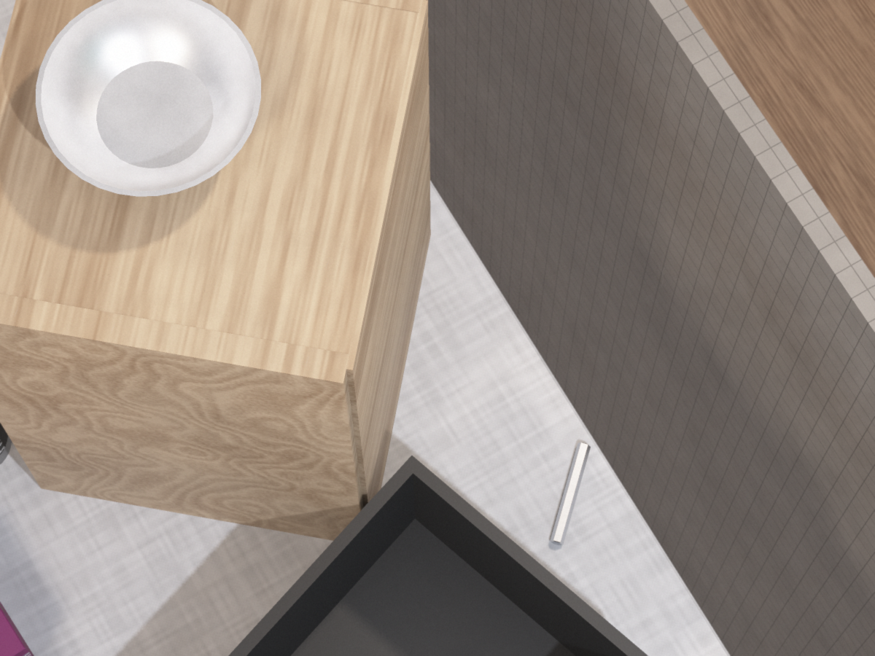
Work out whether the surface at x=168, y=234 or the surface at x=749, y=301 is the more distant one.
The surface at x=749, y=301.
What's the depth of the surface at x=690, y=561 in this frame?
2.34 meters.
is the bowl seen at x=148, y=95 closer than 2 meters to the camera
Yes.
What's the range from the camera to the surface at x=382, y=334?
1.43 meters.
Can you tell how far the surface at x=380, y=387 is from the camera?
1.48 meters.
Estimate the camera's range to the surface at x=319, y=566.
1.50 meters.
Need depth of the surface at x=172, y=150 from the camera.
1.32 meters.
